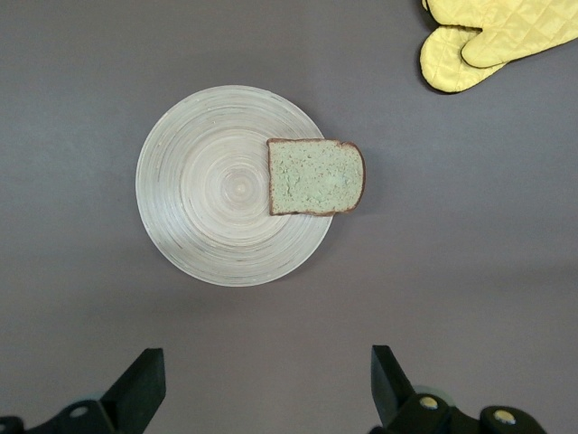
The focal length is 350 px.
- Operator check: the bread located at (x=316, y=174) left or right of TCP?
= right
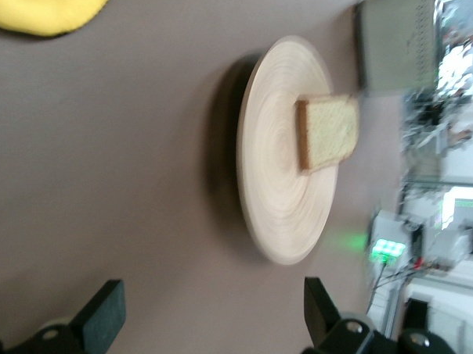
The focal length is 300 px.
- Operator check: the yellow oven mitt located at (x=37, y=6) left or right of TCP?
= left
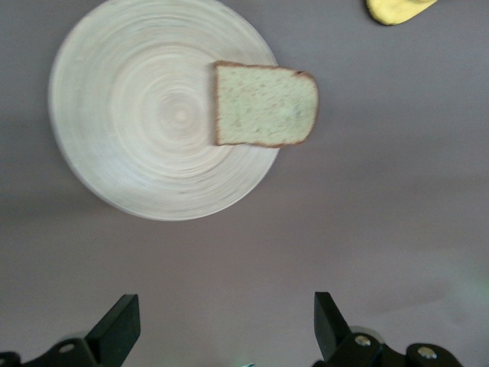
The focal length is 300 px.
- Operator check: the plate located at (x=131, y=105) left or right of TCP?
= left
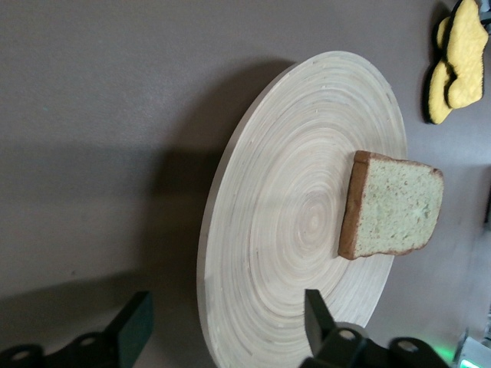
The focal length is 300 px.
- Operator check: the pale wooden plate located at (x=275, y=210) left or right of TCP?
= right
